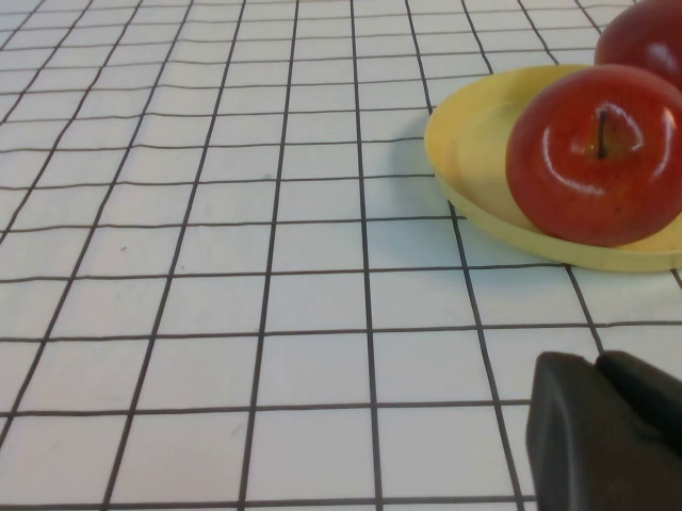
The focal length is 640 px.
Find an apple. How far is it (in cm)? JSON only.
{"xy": [593, 157], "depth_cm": 26.6}
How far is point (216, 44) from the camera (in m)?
0.504
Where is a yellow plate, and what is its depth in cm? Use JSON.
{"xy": [470, 127], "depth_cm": 39.3}
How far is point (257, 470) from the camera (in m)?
0.232
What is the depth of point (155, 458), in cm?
23.8
